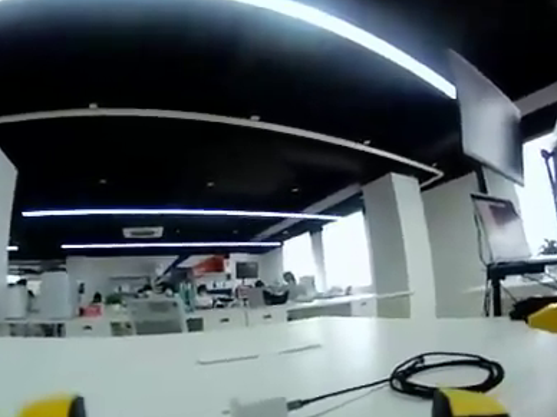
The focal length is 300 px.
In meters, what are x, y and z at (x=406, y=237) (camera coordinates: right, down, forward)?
(1.998, 0.385, 4.385)

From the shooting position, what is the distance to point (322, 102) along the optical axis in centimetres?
315.5

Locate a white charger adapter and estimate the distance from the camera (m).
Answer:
[259,416], 0.229 m

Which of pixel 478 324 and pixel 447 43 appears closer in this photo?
pixel 478 324

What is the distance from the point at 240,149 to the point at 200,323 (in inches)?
89.95

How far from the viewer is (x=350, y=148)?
13.645 feet

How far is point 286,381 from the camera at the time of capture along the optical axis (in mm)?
397

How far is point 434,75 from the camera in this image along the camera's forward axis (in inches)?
89.48

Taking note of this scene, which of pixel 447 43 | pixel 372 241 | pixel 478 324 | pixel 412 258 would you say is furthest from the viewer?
pixel 372 241

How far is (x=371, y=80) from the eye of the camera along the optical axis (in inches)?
112.22

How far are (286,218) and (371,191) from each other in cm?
191.8

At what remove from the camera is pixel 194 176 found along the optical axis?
4323 mm

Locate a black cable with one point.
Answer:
[444,376]

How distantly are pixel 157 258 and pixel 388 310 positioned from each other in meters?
4.47

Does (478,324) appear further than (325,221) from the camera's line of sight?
No

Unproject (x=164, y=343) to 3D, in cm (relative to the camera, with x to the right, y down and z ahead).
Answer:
(-35.0, 40.7, 81.2)

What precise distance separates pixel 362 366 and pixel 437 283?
5.47 metres

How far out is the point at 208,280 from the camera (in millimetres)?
6277

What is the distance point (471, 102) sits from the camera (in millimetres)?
775
